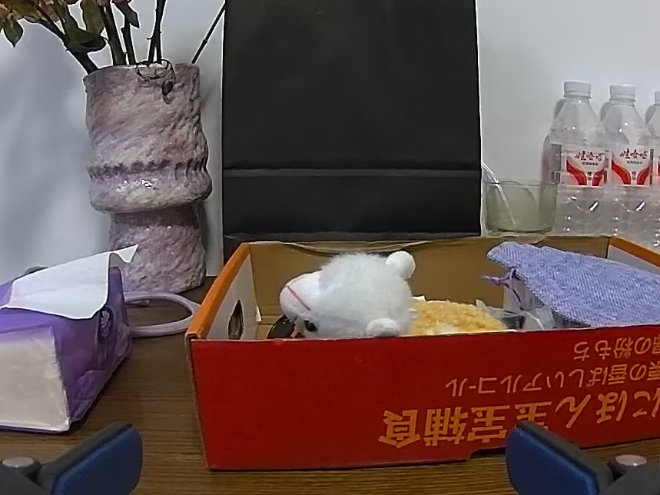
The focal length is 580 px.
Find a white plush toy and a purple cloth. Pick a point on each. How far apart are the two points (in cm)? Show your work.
White plush toy: at (356, 294), depth ≈ 26.1 cm
Purple cloth: at (591, 291), depth ≈ 33.2 cm
Gap across the image ≈ 15.1 cm
Depth gap = 33.2 - 26.1 = 7.1 cm
Straight-line distance = sqrt(gap across the image^2 + depth gap^2) = sqrt(15.1^2 + 7.1^2) = 16.7 cm
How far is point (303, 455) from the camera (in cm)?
27.3
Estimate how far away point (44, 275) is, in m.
0.345
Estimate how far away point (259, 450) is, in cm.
27.2
